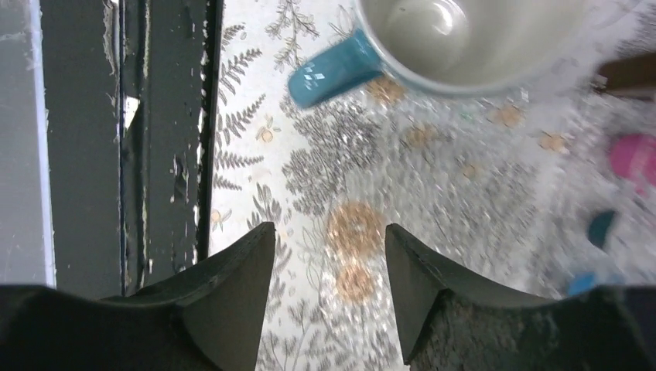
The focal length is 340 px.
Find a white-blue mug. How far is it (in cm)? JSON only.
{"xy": [459, 48], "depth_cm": 21.0}
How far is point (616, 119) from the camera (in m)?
0.209
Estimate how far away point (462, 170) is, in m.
0.225
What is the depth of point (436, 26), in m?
0.210
